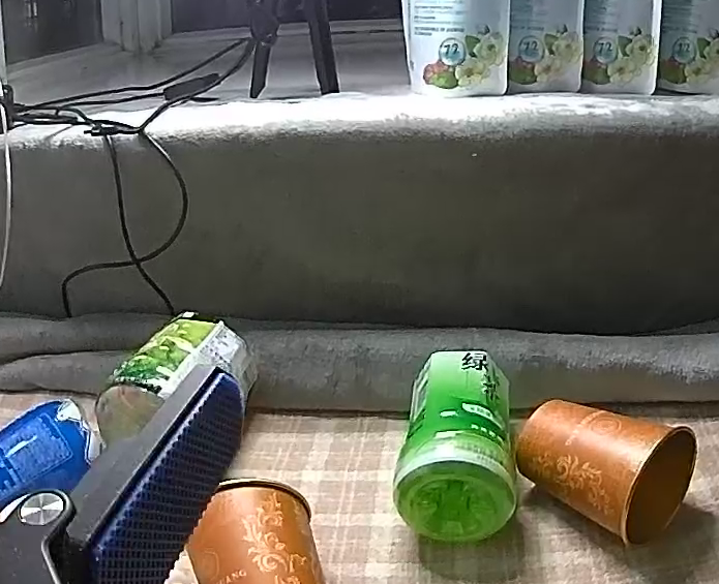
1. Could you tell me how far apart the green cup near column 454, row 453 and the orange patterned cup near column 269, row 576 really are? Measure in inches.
4.3 in
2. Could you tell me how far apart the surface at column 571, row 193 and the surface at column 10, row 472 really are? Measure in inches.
15.6 in
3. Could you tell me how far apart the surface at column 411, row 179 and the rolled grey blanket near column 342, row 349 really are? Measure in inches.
4.9 in
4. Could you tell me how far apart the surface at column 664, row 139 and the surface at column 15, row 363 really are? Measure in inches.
20.8 in
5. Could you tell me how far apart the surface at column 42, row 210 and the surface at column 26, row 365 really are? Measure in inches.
5.0 in
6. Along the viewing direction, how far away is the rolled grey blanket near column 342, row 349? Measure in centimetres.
43.7 cm
